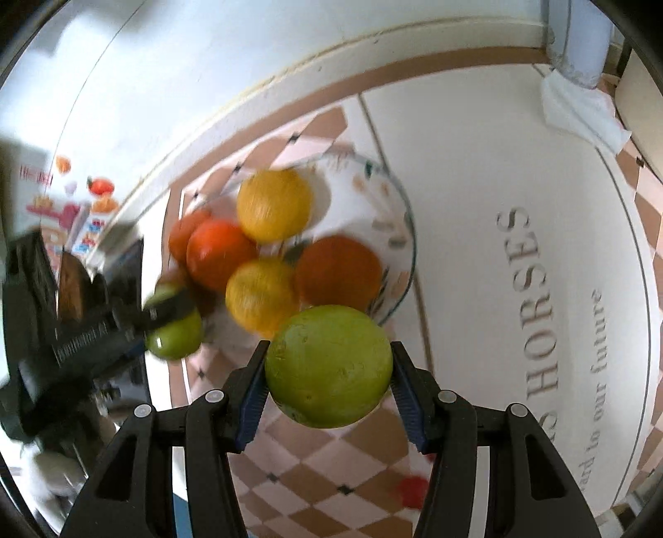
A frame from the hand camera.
Of the spot at pixel [233, 320] and the spot at pixel [405, 197], nearest the camera position is the spot at pixel [405, 197].
The estimated depth of the small red fruit at [412, 490] from the camera is 0.14 m.
Comparing the spot at pixel [383, 245] with the spot at pixel [195, 132], the nearer to the camera is the spot at pixel [383, 245].
The small red fruit at [412, 490] and the spot at pixel [196, 387] sit about 0.27 m from each other.
